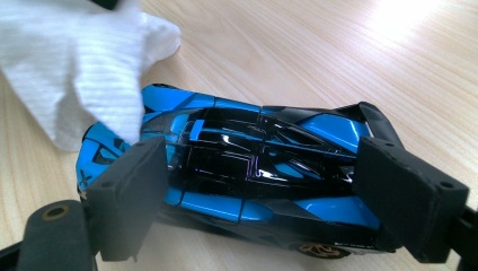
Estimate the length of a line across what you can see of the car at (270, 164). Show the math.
Real size ≈ 6.3 cm
Endpoints: (264, 242), (276, 106)
Size in pixels = √((276 - 264)² + (242 - 106)²) = 137 px
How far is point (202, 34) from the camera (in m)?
0.213
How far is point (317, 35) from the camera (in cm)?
21.6
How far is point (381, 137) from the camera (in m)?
0.098
